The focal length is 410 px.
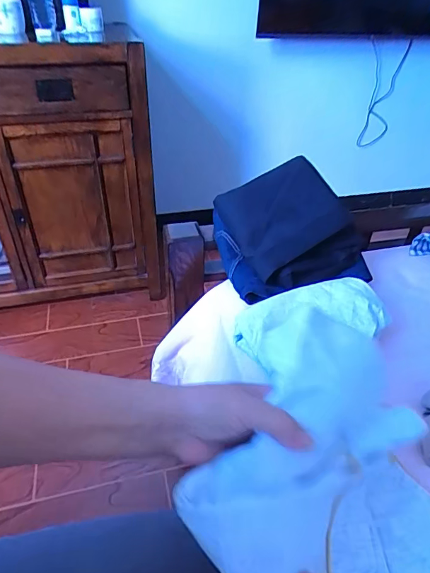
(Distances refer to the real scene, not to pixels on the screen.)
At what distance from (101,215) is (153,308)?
0.403m

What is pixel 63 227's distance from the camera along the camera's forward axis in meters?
1.372

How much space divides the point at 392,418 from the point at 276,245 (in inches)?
13.15

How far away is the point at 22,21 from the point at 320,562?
1.568 m

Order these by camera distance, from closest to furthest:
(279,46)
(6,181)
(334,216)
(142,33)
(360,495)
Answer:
(360,495), (334,216), (6,181), (279,46), (142,33)

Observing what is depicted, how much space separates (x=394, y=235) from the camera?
89.7 centimetres

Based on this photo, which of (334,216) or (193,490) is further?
(334,216)

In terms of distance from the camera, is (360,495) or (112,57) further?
(112,57)

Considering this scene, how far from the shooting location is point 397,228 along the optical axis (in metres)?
0.889

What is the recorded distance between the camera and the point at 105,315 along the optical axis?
1.521 m

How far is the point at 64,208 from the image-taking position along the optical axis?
1.330 meters

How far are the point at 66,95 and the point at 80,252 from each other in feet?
1.658

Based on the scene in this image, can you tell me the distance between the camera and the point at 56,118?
1.181 m

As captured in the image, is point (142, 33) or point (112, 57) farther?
point (142, 33)

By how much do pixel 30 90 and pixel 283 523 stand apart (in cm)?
123.1

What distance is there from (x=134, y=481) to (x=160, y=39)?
1.526m

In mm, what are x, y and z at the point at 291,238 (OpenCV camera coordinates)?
(123, -77, 663)

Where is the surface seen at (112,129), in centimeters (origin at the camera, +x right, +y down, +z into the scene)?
(-31.2, -47.8, 124.8)

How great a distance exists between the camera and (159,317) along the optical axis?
1501 millimetres

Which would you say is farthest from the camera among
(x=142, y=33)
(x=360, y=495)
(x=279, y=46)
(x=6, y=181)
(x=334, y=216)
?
(x=142, y=33)

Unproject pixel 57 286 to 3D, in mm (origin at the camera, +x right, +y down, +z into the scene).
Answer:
(-556, 1, 1453)

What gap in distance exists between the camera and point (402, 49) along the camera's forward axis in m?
1.556

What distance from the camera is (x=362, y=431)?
365mm
